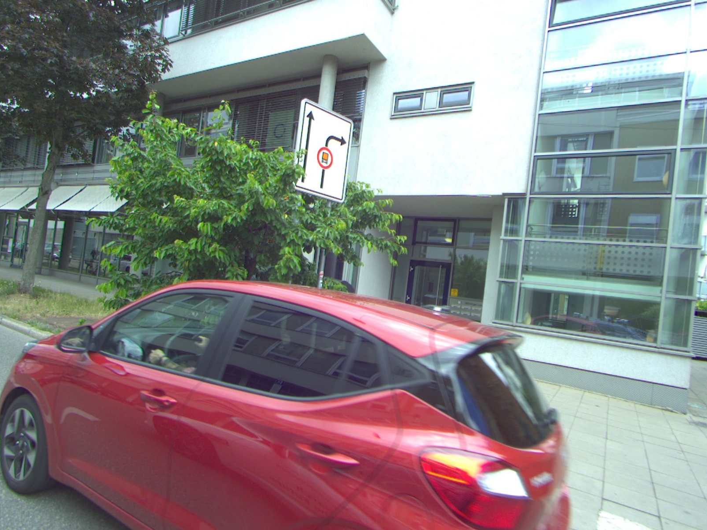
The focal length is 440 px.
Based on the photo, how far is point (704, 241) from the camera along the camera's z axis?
7.84 m

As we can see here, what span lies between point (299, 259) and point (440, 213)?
8.02 meters

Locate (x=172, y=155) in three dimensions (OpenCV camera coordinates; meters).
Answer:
(-2.41, -1.40, 5.75)

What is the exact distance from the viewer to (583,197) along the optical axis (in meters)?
8.89

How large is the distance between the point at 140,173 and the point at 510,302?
24.7ft

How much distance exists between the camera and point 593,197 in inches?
346

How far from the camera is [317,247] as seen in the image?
559 cm

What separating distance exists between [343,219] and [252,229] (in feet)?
4.91

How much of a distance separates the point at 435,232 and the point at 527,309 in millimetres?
6033

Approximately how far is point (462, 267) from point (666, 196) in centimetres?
868

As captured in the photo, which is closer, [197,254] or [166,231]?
[197,254]

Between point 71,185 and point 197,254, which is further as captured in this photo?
point 71,185

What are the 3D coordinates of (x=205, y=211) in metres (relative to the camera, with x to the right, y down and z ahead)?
(-1.87, -0.65, 5.47)

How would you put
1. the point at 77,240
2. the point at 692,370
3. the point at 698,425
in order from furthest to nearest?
the point at 77,240 > the point at 692,370 > the point at 698,425

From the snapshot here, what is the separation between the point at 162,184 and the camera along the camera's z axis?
5690 millimetres

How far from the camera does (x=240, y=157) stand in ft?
17.7

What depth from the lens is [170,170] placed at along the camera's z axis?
5.91 meters

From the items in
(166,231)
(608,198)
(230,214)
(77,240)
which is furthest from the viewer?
(77,240)

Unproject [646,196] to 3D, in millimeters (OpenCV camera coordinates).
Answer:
(5457, -1220, 8351)

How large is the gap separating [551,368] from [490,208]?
4.11 m

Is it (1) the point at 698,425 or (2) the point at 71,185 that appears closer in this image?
(1) the point at 698,425

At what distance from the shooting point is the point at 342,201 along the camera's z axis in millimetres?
6211

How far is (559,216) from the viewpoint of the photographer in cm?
1514
